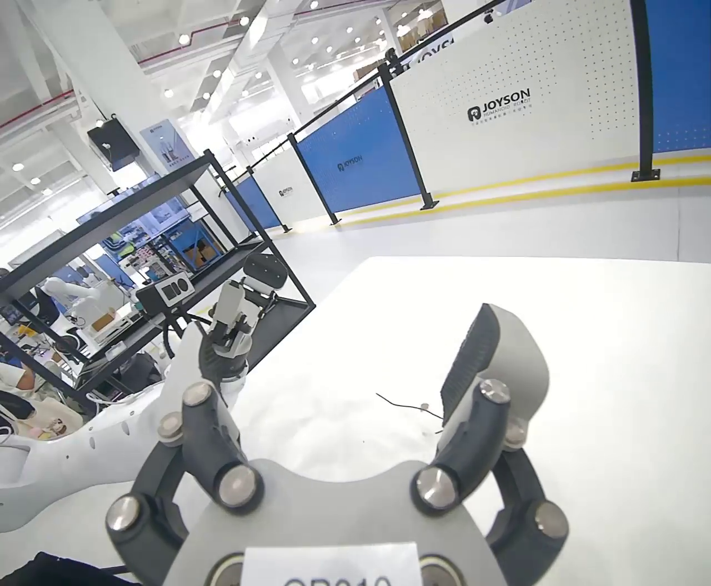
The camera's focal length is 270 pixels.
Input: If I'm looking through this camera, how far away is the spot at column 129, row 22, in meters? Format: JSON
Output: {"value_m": 2.71}
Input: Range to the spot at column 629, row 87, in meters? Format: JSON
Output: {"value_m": 1.27}
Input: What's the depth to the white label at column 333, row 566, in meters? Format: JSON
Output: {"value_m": 0.05}
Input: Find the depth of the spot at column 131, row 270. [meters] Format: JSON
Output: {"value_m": 2.55}
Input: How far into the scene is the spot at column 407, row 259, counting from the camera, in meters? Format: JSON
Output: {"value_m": 0.71}
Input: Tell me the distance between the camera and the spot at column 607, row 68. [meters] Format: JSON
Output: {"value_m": 1.28}
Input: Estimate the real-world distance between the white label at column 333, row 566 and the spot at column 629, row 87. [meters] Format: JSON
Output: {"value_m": 2.19}
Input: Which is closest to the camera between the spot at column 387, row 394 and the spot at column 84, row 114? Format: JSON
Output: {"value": "spot at column 387, row 394"}
